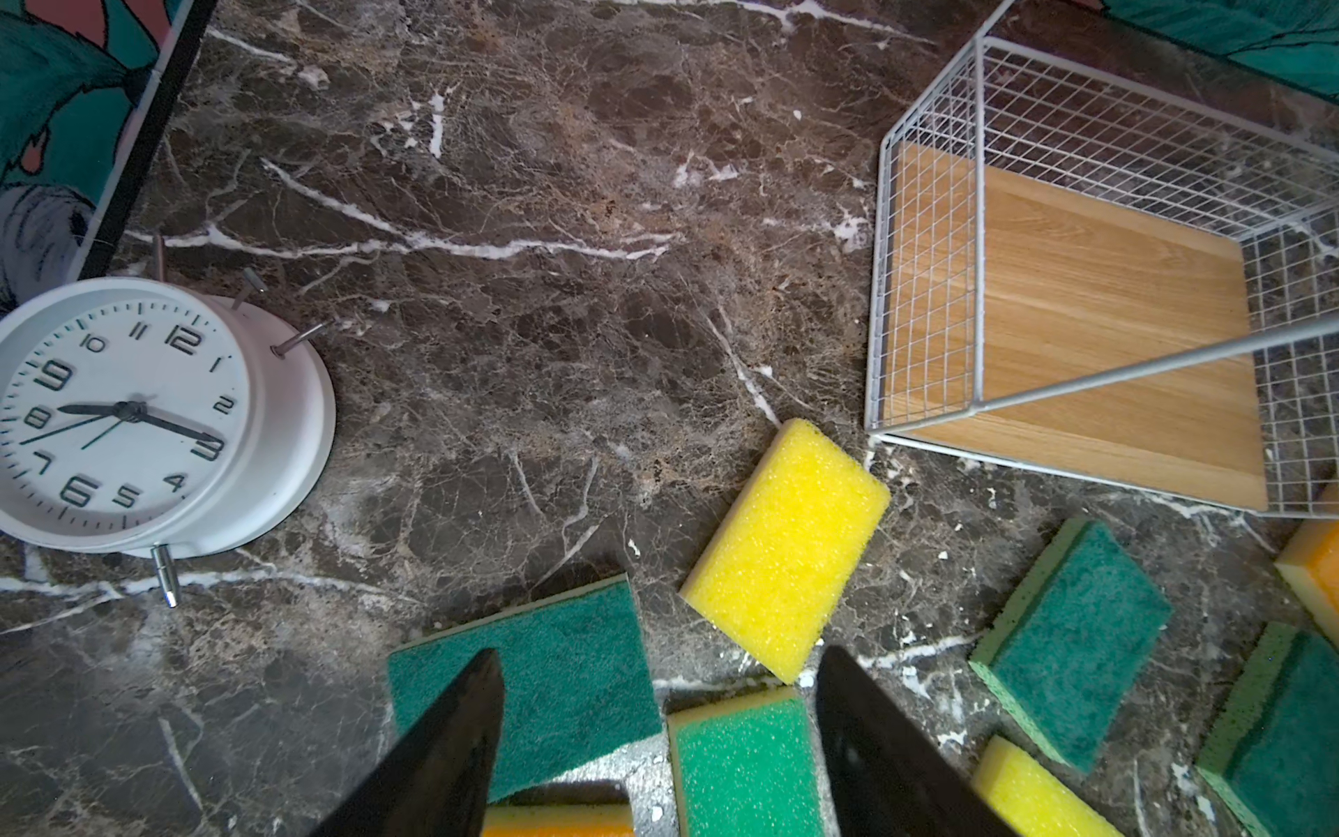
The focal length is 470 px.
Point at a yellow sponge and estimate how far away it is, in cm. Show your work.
Pixel: (769, 577)
Opposite edges: (734, 640), (846, 454)
Span in pixels = sqrt((846 - 734)^2 + (640 - 454)^2) = 217 px
True span ≈ 11.3 cm
Depth = focal length * true span / span in pixels = 470 * 11.3 / 217 = 24.5 cm
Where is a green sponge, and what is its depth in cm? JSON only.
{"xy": [579, 707], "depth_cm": 22.3}
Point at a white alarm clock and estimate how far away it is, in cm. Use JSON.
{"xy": [164, 428], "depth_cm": 19.0}
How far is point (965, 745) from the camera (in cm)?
27.3
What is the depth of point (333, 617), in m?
0.229
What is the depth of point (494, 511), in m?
0.250
